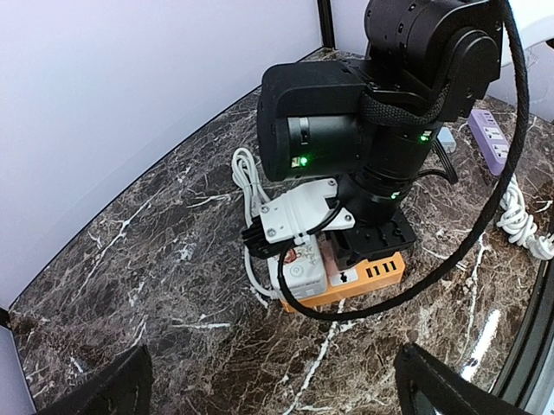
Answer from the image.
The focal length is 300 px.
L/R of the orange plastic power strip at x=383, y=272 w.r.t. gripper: Right
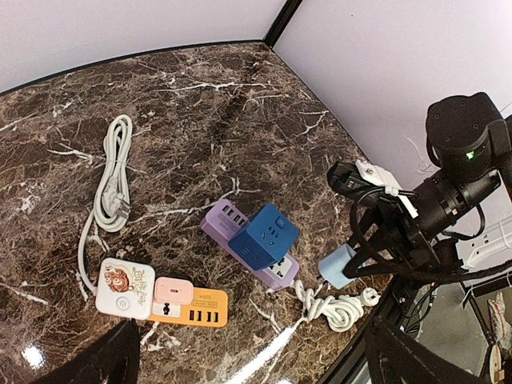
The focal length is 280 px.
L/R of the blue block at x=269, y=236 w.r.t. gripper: Right
